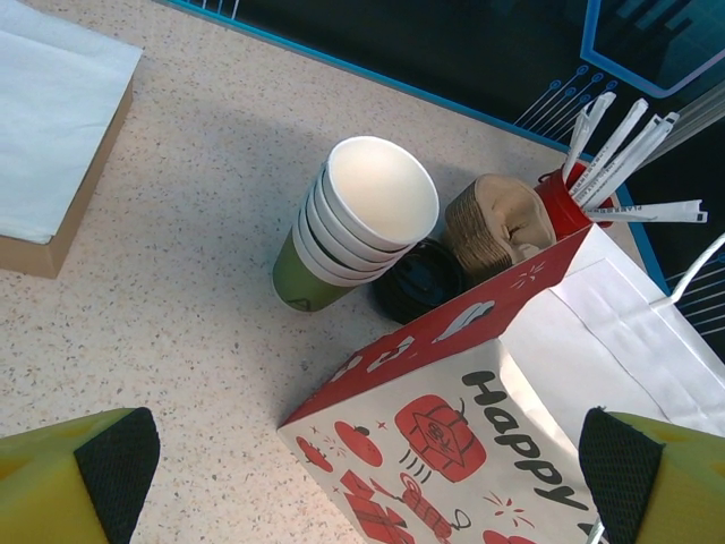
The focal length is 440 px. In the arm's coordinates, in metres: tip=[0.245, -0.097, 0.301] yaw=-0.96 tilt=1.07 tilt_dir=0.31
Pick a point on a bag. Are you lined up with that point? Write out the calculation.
Bag: at (438, 436)
Spot straight below the gripper: (175, 492)
Error right in the image ≈ 0.091 m
Error up in the image ≈ 0.020 m
Image right, in the arm's axes = (cos(yaw), sin(yaw)) = (cos(-0.96), sin(-0.96)) = (0.574, -0.819)
Image up, in the arm's axes = (-sin(yaw), cos(yaw)) = (0.819, 0.574)
Move = error right * image right + error up * image up = 0.091 * (0.574, -0.819) + 0.020 * (0.819, 0.574) = (0.069, -0.063) m
Target = tip + move = (0.245, -0.097) + (0.069, -0.063) = (0.314, -0.160) m
Length of the move = sqrt(0.069^2 + (-0.063)^2) = 0.093 m
Lined up (within 0.02 m)? 0.093 >= 0.02, so no
